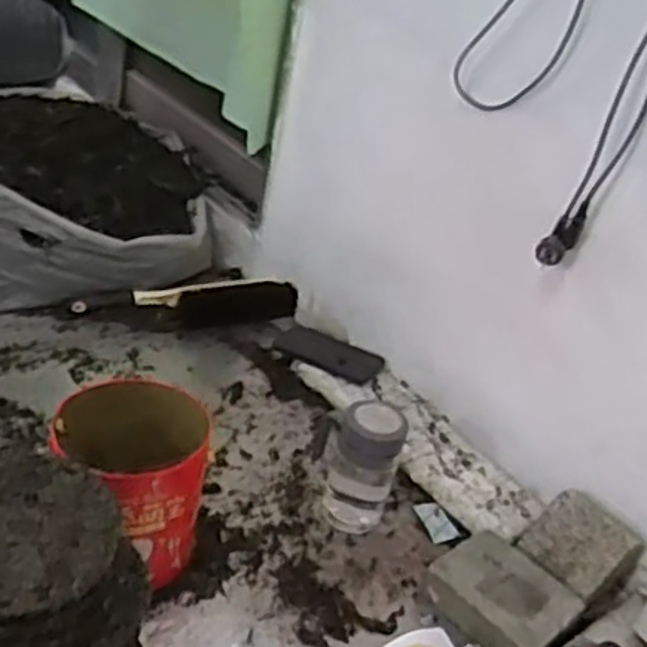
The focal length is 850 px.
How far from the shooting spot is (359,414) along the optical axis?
1.017 meters

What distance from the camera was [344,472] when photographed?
114.9 centimetres

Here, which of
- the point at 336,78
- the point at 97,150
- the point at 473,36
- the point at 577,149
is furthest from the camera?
the point at 97,150

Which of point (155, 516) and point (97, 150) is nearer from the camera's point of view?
point (155, 516)

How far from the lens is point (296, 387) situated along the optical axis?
51.56 inches

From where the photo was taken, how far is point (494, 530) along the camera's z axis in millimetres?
1108

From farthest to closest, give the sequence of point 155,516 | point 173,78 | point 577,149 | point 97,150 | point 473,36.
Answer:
point 173,78
point 97,150
point 473,36
point 577,149
point 155,516

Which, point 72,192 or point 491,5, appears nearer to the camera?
point 491,5

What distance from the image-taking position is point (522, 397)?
1.208m

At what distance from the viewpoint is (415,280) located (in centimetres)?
129.7

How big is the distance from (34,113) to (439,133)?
74.0 centimetres

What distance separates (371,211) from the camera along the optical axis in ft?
4.337

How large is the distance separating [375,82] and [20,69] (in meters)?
1.061

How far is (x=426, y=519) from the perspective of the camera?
3.723 feet

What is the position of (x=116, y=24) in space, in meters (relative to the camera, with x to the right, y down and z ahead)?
(-0.450, -0.642, 1.845)

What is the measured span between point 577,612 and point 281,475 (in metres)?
0.402

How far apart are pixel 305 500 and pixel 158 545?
26.3cm

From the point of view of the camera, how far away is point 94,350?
1.305 metres

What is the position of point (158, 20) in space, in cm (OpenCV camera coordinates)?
(-34.2, -61.8, 176.0)

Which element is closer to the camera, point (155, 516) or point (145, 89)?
point (155, 516)

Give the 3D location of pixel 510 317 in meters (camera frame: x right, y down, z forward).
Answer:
(0.247, -0.005, 1.170)

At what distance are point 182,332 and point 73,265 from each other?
20.9cm

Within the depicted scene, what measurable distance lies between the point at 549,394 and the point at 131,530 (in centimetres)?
60.8
